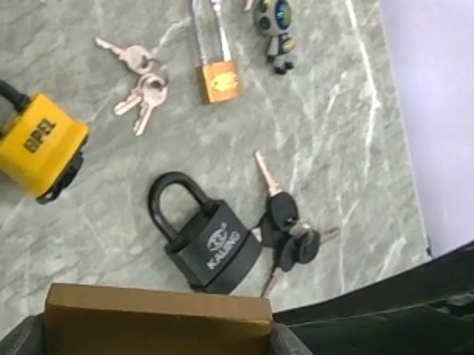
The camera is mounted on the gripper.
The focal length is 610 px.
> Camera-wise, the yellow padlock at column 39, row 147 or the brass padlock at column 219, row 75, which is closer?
yellow padlock
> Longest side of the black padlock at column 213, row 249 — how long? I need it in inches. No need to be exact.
4
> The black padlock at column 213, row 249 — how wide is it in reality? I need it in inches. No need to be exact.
2
